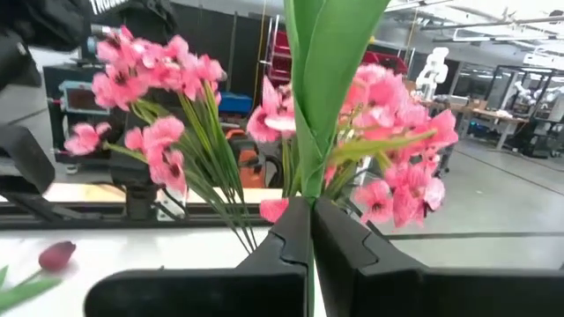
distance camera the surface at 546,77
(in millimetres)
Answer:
Approximately 4660 millimetres.
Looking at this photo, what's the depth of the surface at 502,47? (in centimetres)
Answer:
Approximately 469.2 centimetres.
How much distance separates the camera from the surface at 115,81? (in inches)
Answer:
Approximately 8.7 inches.
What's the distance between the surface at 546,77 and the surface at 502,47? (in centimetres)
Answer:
Approximately 85.5 centimetres.
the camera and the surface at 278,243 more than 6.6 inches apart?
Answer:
Nope.
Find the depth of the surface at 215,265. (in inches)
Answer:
Approximately 19.0 inches.
